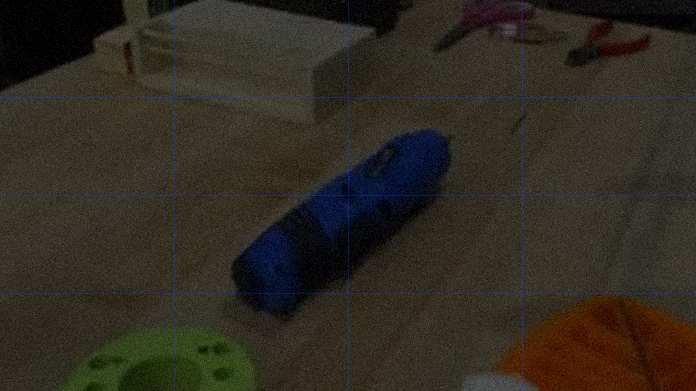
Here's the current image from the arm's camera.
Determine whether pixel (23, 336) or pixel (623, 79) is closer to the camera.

pixel (23, 336)

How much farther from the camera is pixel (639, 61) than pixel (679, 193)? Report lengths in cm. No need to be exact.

approximately 25cm

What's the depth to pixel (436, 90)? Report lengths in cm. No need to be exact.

approximately 76cm

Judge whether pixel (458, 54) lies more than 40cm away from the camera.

yep

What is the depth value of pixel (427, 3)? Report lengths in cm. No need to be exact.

approximately 100cm

